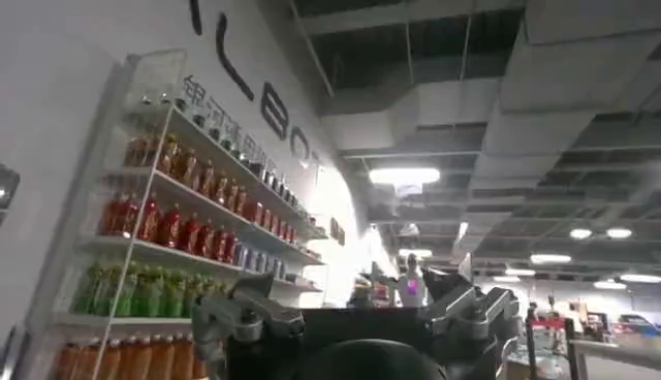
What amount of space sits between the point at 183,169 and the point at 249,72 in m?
1.649

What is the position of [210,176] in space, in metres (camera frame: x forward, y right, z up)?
(1.993, -0.726, 0.121)

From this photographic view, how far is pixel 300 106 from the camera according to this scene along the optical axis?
14.257ft

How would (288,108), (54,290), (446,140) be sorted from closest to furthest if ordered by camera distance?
(54,290) → (288,108) → (446,140)

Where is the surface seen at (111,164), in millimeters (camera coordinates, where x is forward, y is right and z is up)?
(1619, -1068, 153)

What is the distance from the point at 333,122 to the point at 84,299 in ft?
13.520

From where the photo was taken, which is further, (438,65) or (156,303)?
(438,65)

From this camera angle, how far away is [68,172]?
1.546 meters

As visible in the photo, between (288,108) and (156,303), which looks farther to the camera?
(288,108)

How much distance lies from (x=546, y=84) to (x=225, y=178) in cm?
332.6

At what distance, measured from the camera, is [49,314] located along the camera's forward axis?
4.539ft

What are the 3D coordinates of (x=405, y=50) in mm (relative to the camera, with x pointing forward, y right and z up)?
(4670, 970, 2007)

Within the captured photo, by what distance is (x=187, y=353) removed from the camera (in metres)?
1.802

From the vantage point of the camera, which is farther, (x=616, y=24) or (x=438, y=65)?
(x=438, y=65)

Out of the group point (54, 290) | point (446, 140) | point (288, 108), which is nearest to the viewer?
point (54, 290)

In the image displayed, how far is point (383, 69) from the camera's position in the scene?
4.934m

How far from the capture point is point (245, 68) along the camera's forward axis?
9.969 ft

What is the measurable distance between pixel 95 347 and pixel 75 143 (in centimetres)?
91.7

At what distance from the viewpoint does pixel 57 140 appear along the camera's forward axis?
4.933 ft

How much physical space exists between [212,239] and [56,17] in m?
1.297

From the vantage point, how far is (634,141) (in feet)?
15.461

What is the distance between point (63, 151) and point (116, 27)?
0.731 m

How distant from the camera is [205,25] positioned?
97.52 inches
